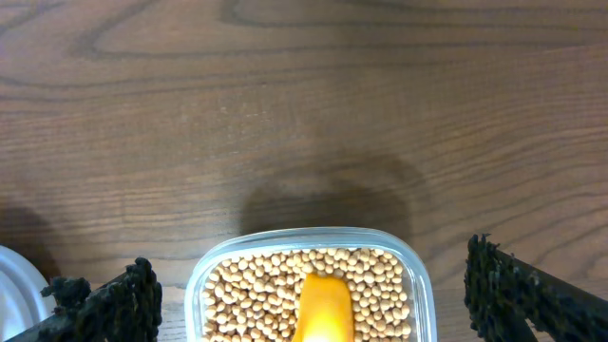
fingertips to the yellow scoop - 11 centimetres
